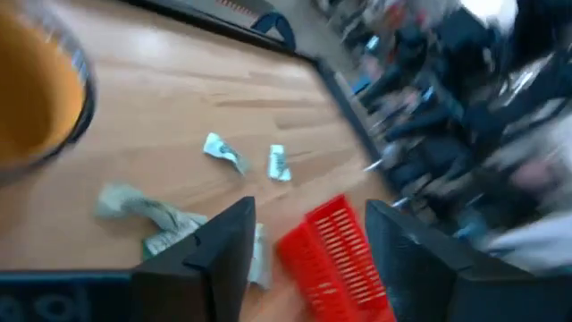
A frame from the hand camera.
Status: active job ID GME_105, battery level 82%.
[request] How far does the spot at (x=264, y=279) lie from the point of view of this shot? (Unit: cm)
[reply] 27.6
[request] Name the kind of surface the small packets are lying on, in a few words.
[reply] A light wooden tabletop
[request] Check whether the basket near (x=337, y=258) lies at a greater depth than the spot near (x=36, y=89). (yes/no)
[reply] Yes
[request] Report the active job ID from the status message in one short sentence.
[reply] The active job ID is GME_105.
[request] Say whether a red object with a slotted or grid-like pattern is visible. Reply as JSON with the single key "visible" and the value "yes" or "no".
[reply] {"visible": "yes"}
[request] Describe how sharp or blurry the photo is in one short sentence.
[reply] The photo is blurry, especially toward the right side.
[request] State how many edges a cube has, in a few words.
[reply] Twelve edges
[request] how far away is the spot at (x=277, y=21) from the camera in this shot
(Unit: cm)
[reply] 65.1
